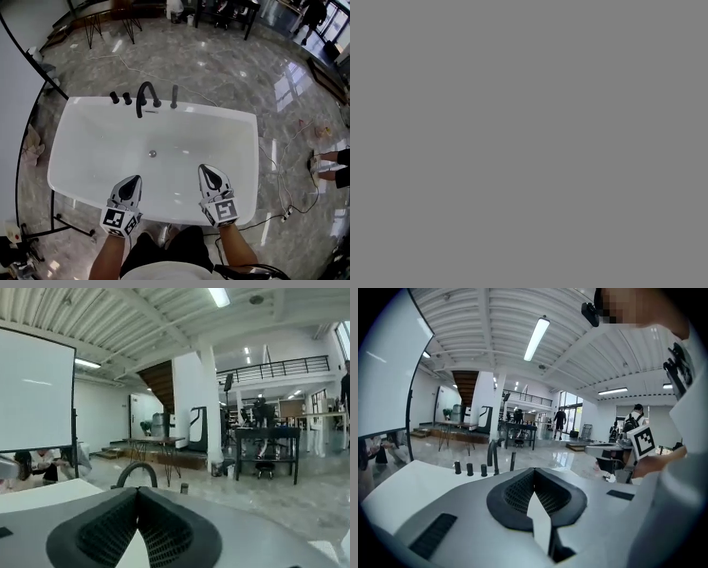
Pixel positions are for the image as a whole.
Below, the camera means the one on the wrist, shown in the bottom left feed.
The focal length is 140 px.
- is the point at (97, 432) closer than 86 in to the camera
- No
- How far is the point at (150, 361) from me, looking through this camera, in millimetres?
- 3586 mm.
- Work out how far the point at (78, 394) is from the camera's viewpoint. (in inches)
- I'd estimate 151.9 in.
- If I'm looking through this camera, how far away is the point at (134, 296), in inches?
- It's roughly 60.2 in from the lens.
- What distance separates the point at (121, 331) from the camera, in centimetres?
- I'd say 243.2 cm.
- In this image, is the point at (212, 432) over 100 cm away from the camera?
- Yes
